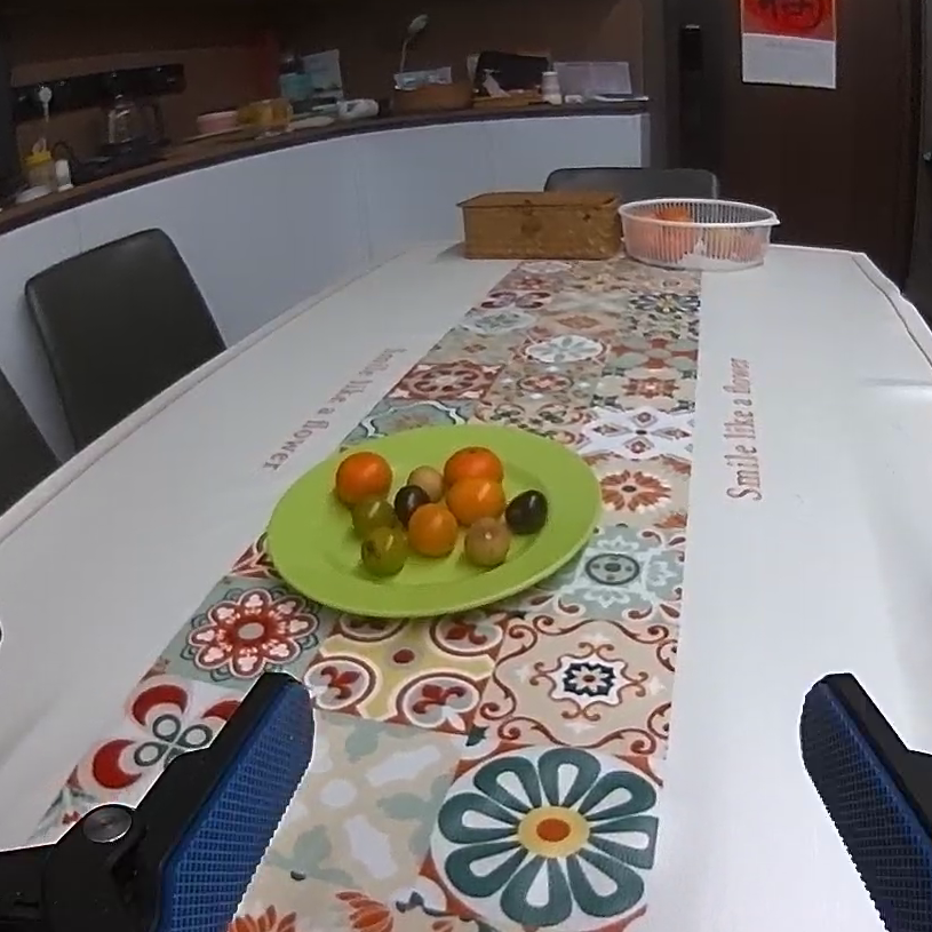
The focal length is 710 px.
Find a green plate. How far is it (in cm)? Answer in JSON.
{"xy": [315, 547], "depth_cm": 43.4}
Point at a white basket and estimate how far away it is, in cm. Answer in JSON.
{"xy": [727, 237], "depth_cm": 100.0}
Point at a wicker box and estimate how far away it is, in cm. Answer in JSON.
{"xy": [504, 226], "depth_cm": 112.0}
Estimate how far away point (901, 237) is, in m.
2.214
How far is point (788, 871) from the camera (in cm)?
24.4
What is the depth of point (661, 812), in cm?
27.5
